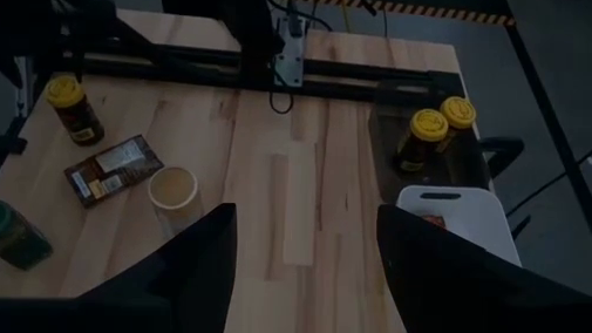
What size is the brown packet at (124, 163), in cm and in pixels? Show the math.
True span ≈ 12.2 cm
Edge pixels: (75, 189), (152, 150)
Apparent span = √((152 - 75)² + (189 - 150)²) = 86 px
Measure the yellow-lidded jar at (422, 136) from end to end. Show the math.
True span ≈ 10.3 cm
Edge pixels: (405, 171), (436, 111)
Apparent span = √((436 - 405)² + (171 - 111)²) = 68 px
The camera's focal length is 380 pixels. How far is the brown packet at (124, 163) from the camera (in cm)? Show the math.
Distance from the camera = focal length · true span / apparent span = 380 · 12.2 / 86 = 53.9 cm
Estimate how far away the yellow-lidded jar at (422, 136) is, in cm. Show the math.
Distance from the camera = focal length · true span / apparent span = 380 · 10.3 / 68 = 57.6 cm
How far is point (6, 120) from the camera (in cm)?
159.2
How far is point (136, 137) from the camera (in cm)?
60.5
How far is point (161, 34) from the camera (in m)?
0.752
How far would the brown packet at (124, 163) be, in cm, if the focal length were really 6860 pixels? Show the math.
Distance from the camera = focal length · true span / apparent span = 6860 · 12.2 / 86 = 973.2 cm
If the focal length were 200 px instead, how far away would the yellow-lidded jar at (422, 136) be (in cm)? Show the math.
Distance from the camera = focal length · true span / apparent span = 200 · 10.3 / 68 = 30.3 cm
